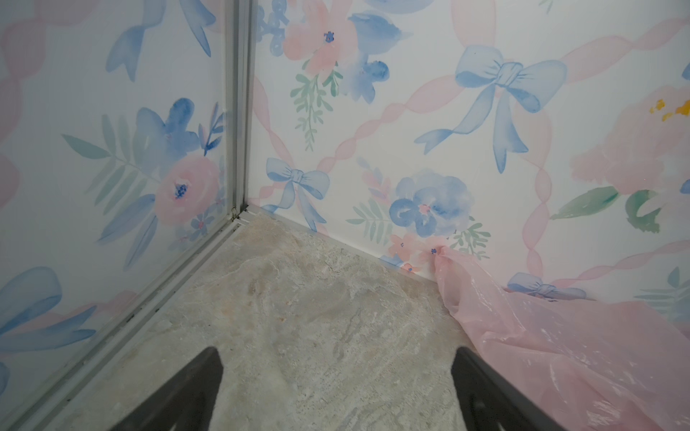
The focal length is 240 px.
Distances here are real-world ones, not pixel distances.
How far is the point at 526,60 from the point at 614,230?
1.061ft

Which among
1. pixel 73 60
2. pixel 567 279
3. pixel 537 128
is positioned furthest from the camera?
pixel 567 279

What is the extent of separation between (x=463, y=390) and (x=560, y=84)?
438 millimetres

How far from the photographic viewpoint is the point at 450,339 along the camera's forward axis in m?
0.445

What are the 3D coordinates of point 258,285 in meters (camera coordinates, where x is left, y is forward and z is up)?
(0.137, 0.411, -0.101)

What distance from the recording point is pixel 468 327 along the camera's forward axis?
434 millimetres

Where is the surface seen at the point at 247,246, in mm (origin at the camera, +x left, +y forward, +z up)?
(177, 462, -45)

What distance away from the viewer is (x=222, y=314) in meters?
0.360

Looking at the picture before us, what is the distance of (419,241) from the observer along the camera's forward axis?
52.4 cm

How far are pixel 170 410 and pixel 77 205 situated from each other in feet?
1.022

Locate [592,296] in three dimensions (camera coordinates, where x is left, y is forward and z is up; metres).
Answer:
(-0.518, 0.493, -0.142)

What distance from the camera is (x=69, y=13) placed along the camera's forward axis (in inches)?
7.89

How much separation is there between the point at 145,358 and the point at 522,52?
2.029 ft

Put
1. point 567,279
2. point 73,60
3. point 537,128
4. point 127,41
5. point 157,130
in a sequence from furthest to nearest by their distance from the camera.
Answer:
1. point 567,279
2. point 537,128
3. point 157,130
4. point 127,41
5. point 73,60

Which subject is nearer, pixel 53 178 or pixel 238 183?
pixel 53 178

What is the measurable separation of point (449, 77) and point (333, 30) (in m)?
0.188

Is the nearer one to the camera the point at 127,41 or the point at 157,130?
the point at 127,41

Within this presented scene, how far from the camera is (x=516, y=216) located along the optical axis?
0.447 m

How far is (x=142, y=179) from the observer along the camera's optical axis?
323 millimetres

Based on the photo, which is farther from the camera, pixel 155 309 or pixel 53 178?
pixel 155 309

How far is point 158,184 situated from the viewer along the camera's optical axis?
1.159 ft

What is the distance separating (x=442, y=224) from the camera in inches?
19.34

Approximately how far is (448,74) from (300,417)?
0.487 m
